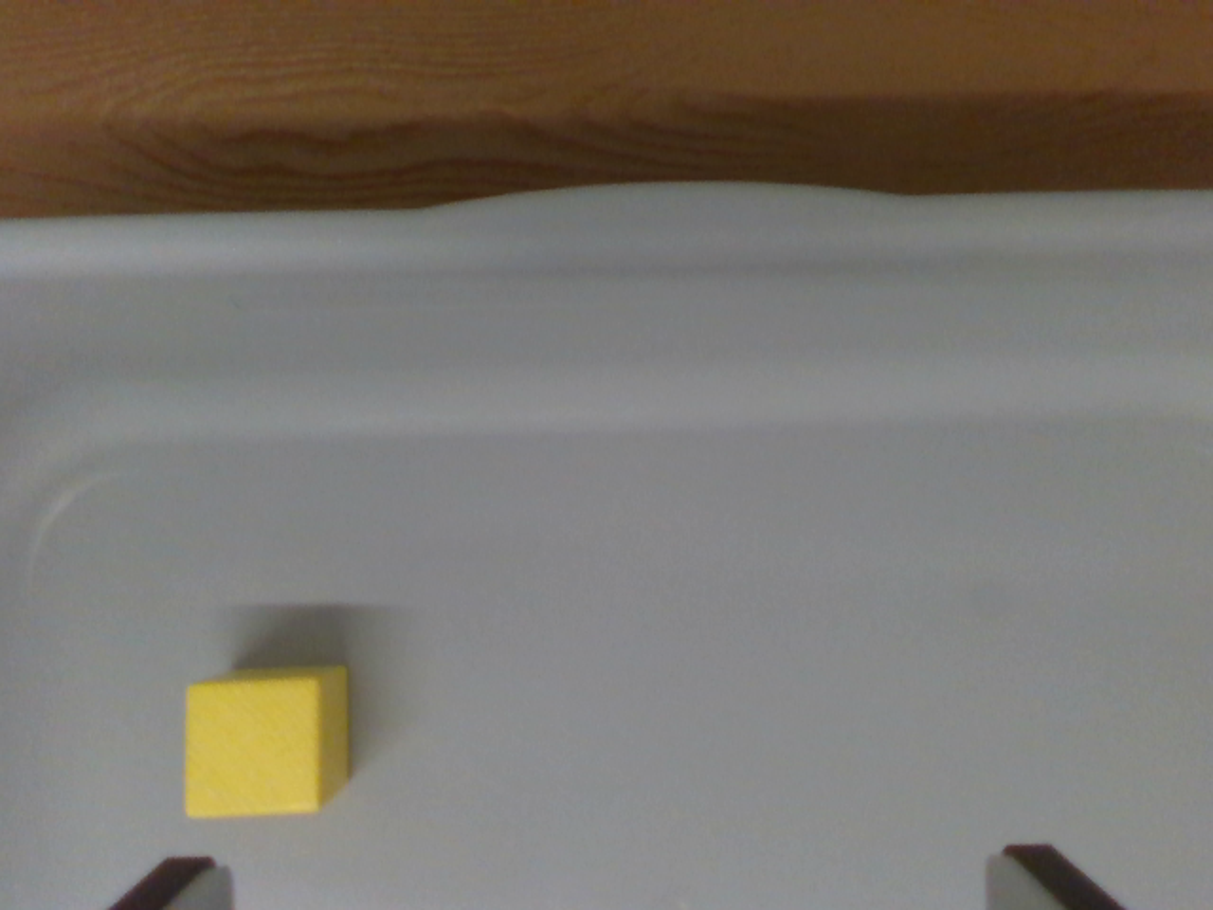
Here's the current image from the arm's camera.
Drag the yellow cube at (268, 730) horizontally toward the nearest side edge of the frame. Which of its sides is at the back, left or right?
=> right
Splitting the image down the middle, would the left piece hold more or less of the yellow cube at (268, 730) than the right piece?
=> more
